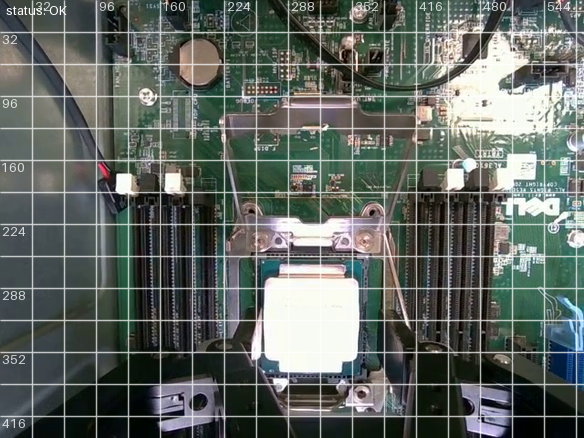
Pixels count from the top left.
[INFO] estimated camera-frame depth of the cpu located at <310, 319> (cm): 16
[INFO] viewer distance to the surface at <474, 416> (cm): 9
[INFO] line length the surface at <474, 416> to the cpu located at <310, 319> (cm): 8
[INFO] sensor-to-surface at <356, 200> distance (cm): 17
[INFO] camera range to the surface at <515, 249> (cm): 16
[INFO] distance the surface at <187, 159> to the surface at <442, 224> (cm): 12
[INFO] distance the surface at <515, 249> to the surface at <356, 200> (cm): 8
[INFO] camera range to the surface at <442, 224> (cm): 16
